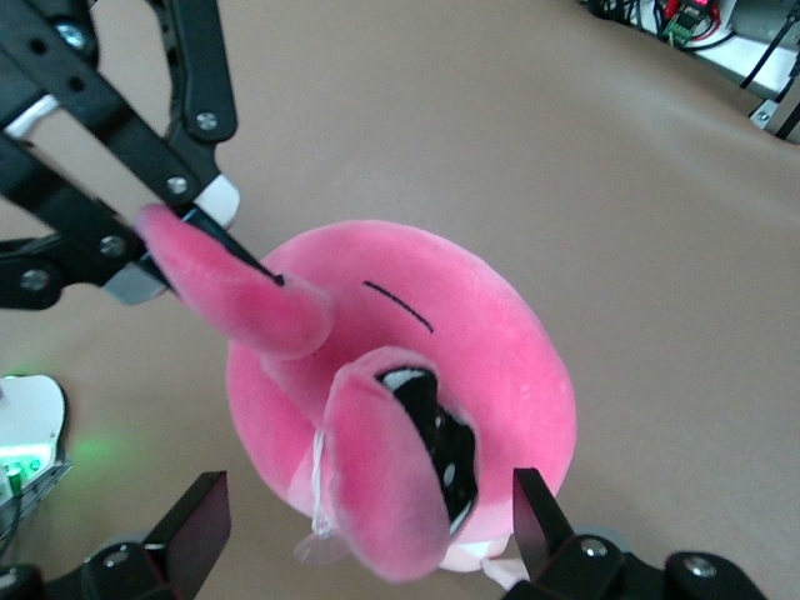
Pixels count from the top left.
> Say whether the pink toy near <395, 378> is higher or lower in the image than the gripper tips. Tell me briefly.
The pink toy near <395, 378> is higher in the image.
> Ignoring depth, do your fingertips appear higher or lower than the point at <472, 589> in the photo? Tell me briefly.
The fingertips are higher in the photo.
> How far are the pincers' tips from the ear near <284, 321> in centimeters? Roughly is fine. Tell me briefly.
The ear near <284, 321> sits 6 cm from the gripper's fingertips.
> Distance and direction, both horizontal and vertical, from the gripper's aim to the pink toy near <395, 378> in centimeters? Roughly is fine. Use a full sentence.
To face the pink toy head-on, the hand should translate 1 cm right and 4 cm up.
